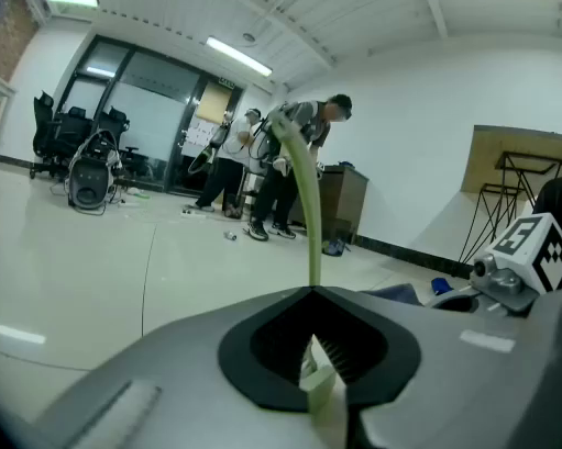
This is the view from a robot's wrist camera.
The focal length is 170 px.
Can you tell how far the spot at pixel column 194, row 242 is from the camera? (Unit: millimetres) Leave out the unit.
845

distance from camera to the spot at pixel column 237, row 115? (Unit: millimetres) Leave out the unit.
2933

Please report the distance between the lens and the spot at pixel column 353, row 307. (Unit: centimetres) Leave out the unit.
7.6

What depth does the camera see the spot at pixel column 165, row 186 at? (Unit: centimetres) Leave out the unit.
276.7

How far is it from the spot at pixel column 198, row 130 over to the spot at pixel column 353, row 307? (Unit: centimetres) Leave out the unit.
368.5

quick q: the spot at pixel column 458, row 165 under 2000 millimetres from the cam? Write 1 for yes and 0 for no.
1

